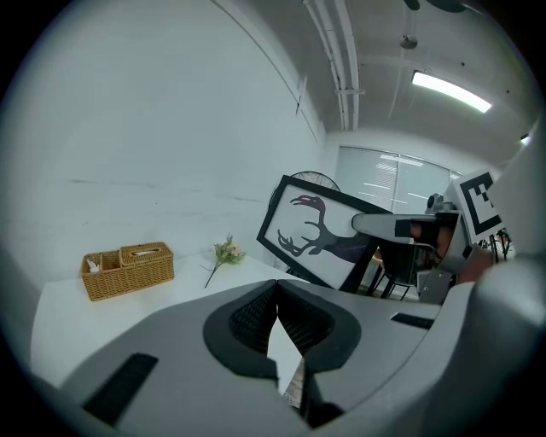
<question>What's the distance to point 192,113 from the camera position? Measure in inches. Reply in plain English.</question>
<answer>From the viewpoint of this photo, point 192,113 is 15.3 in away.</answer>
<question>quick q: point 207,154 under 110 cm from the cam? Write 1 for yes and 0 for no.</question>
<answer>1</answer>
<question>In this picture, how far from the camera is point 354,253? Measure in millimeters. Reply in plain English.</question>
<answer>Point 354,253 is at a depth of 151 mm.</answer>
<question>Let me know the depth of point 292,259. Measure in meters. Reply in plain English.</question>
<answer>Point 292,259 is at a depth of 0.197 m.</answer>
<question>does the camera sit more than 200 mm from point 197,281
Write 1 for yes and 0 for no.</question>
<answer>1</answer>
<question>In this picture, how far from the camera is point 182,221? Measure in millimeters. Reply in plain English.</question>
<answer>Seen from the camera, point 182,221 lies at a depth of 489 mm.</answer>
